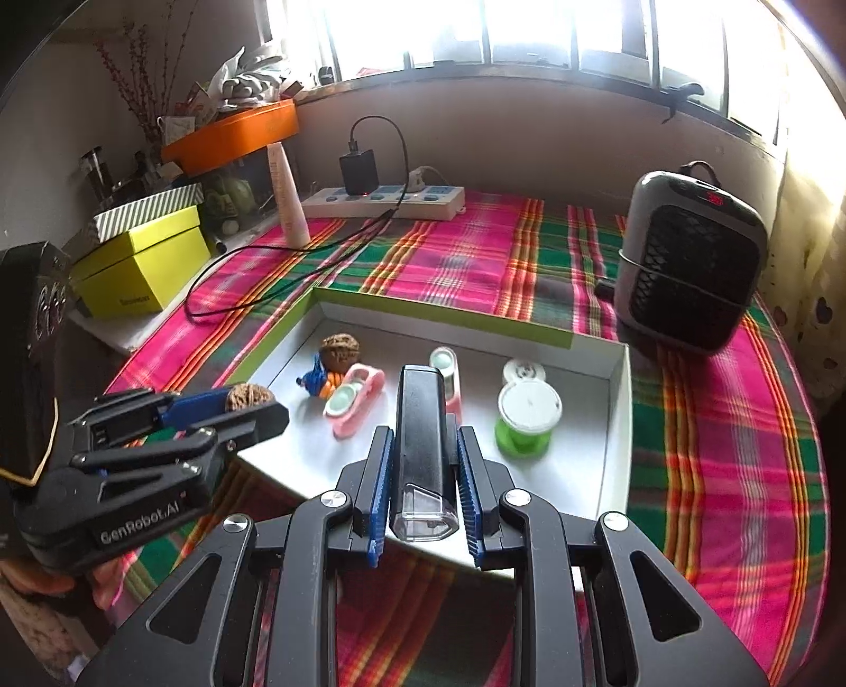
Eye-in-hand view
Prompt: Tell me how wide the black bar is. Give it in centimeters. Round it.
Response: The width across the black bar works out to 2 cm.

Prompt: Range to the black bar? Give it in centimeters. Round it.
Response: The estimated depth of the black bar from the camera is 11 cm.

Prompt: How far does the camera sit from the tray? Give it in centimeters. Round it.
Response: In this image, the depth of the tray is roughly 16 cm.

